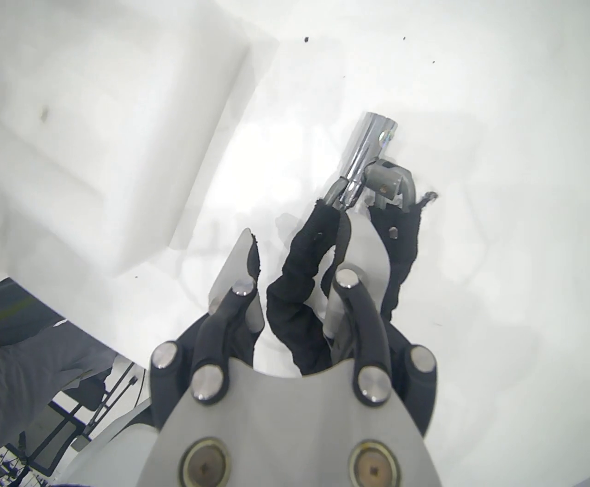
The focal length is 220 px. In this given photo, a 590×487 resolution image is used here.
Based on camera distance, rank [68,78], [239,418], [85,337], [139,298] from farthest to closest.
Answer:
[85,337] → [139,298] → [68,78] → [239,418]

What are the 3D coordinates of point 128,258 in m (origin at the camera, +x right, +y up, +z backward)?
(-0.103, -0.015, -0.133)

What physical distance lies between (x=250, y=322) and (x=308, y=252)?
5.4 centimetres

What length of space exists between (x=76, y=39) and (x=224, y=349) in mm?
208

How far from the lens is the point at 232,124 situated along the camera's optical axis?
13.9 cm

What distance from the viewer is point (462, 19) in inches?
3.93

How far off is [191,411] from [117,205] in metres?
0.11

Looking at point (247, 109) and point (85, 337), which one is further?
point (85, 337)

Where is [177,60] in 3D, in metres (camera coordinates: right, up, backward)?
(-0.050, 0.074, -0.090)

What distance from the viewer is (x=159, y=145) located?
0.11 m

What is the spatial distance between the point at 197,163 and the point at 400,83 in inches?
5.12

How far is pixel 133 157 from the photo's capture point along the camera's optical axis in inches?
4.11

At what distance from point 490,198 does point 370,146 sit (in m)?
0.08

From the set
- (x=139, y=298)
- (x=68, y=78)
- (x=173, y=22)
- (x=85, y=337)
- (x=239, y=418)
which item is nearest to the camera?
(x=239, y=418)

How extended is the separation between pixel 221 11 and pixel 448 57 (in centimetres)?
12.7

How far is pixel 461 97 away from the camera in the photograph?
112 millimetres

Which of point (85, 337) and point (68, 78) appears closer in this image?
point (68, 78)

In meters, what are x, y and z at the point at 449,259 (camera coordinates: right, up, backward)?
(0.101, -0.017, -0.141)

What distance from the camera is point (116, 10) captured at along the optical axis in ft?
0.39

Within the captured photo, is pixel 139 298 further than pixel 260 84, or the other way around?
pixel 139 298

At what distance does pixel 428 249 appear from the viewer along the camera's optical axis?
0.464ft

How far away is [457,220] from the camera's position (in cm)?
13.2

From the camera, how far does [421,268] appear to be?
147 millimetres
